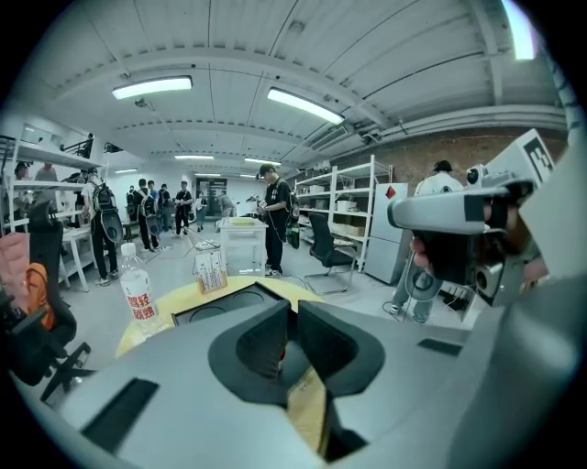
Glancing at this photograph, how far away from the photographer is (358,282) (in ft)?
6.331

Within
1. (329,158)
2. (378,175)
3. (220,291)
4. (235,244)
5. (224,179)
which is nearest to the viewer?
(220,291)

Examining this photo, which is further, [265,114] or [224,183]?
[224,183]

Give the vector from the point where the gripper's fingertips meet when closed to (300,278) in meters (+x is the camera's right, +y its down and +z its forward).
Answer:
(0.102, 0.627, 1.909)

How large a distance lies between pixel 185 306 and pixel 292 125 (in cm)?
346.4

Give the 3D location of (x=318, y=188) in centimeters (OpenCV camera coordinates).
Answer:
(67.1, -117.8, 347.7)

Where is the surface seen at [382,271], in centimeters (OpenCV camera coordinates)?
(137.8, 59.9, 188.3)

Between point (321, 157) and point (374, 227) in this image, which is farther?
point (321, 157)

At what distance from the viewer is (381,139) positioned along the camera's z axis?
2072mm

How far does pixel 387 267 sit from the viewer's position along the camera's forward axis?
5.912 feet

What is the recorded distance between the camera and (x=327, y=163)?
3.013 metres

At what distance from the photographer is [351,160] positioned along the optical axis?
9.902 feet

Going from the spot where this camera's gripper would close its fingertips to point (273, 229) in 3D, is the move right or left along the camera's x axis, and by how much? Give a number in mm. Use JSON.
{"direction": "left", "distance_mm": 268}

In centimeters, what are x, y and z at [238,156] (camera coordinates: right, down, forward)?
(-190.0, -271.2, 430.1)

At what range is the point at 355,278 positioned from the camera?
6.705 ft

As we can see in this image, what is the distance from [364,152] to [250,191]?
411.3 centimetres

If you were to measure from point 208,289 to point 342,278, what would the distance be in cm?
200.2

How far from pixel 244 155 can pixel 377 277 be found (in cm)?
521.5

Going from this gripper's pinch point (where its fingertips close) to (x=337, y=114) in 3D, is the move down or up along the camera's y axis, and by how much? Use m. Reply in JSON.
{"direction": "up", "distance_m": 1.847}

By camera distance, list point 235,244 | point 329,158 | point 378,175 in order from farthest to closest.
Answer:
point 329,158 → point 378,175 → point 235,244

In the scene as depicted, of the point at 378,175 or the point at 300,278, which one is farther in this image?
the point at 378,175

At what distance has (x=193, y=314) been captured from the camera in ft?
0.776

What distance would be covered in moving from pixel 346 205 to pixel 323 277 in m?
1.446

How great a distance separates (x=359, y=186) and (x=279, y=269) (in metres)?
2.528

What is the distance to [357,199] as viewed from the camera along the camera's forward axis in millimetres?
2981

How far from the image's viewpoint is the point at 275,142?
347.6 centimetres

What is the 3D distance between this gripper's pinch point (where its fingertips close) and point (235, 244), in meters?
1.659
